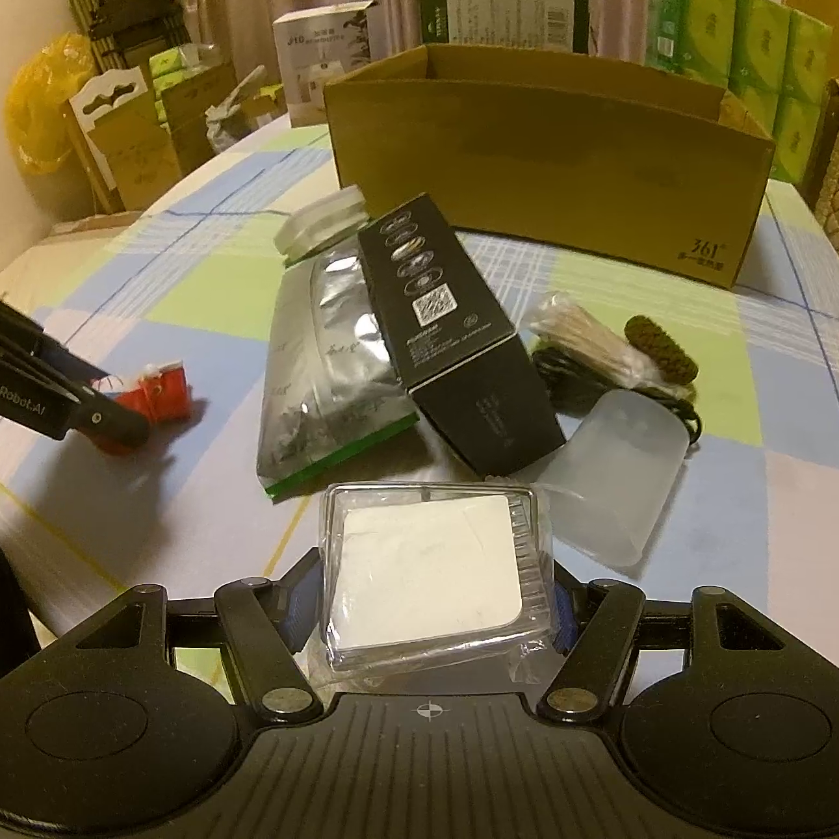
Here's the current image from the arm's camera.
**What is the distance between the cardboard box @ column 609, row 156 and the white carton @ column 323, row 42, measured point to point?
A: 0.48 metres B: 0.91 metres C: 1.74 metres D: 3.30 metres**
A: 0.48 metres

**Width across the black product box @ column 453, row 344, please.
A: 0.04 metres B: 0.03 metres C: 0.02 metres D: 0.06 metres**
A: 0.04 metres

**Of the frosted plastic cup and the white carton @ column 323, row 42, which one is farther from the camera?
A: the white carton B: the frosted plastic cup**
A: the white carton

